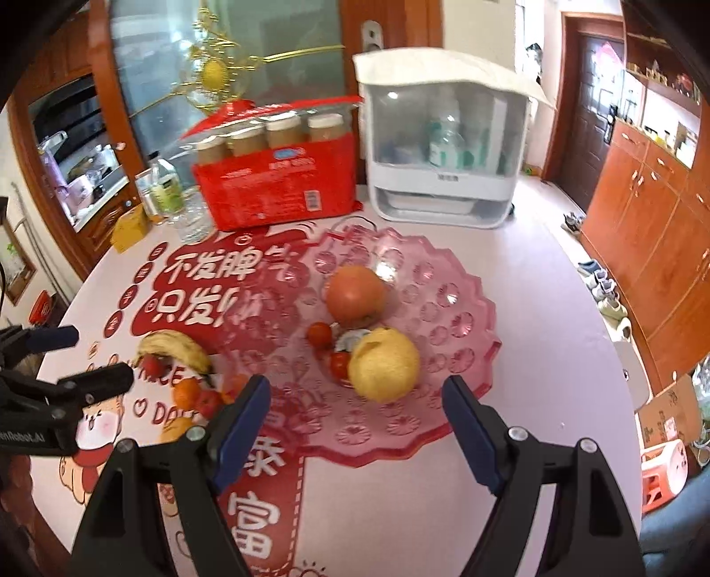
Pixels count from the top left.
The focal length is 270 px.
Prompt: Hey, how wide's the large orange-brown fruit near (356, 299)?
Response: From the image, the width of the large orange-brown fruit near (356, 299) is estimated at 6.5 centimeters.

Prompt: camera to the yellow box near (132, 227) distance pls
Response: The yellow box near (132, 227) is at a depth of 50.6 centimeters.

Prompt: Distance of the large orange-brown fruit near (356, 299) from the lens?
Response: The estimated depth of the large orange-brown fruit near (356, 299) from the camera is 28.5 centimeters.

